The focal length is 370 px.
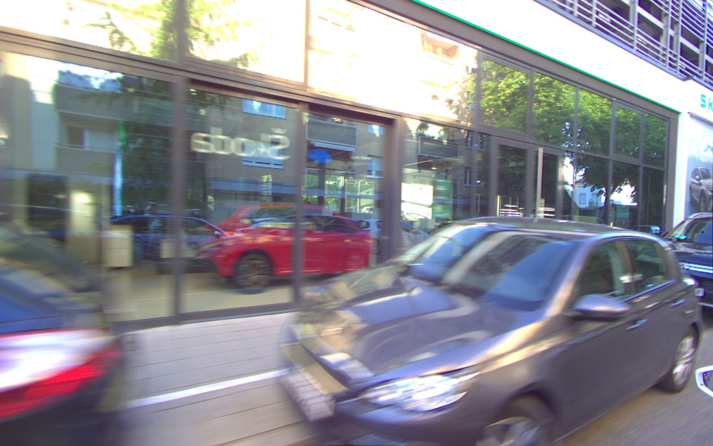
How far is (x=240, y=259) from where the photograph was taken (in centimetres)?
697

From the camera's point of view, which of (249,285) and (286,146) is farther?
(286,146)

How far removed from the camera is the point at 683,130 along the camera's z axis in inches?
463

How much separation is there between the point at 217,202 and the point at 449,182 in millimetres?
16216

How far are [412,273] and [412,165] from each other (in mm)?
23092

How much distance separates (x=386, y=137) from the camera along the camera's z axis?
614 centimetres

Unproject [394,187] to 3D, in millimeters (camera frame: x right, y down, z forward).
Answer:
(580, -606, 6088)

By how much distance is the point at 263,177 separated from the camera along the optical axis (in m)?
20.3

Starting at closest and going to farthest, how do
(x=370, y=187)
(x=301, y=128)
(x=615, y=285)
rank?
1. (x=615, y=285)
2. (x=301, y=128)
3. (x=370, y=187)

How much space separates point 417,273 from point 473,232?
2.93 feet

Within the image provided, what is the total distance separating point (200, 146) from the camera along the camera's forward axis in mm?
20447

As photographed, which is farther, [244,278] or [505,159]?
[505,159]

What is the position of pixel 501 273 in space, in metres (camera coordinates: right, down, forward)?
(1.39, 0.45, 3.58)

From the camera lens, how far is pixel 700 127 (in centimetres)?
1269

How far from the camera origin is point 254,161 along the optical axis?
2019 cm

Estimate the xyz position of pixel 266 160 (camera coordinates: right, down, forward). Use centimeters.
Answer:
(-522, -355, 2055)

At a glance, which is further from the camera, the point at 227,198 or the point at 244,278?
the point at 227,198

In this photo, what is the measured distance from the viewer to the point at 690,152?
40.2ft

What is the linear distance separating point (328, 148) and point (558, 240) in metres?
21.9

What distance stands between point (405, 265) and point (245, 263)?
4.81 meters

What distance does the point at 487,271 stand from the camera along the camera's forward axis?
389cm

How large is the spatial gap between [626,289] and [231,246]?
5.49m

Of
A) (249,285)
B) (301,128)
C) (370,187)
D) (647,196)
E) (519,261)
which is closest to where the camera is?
(519,261)
